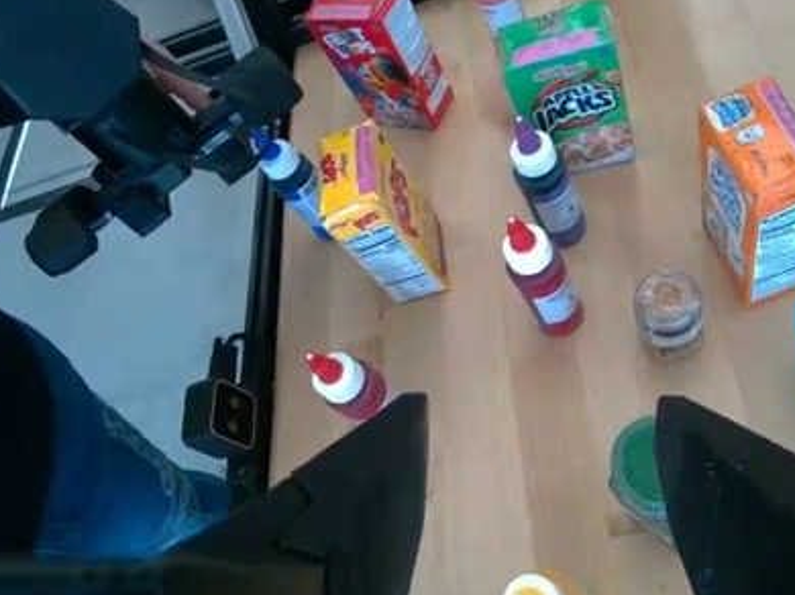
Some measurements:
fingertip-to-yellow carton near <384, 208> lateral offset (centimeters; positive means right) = -7.4
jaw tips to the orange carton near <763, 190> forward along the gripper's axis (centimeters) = 23.0
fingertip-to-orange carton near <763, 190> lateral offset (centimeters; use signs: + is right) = 12.6
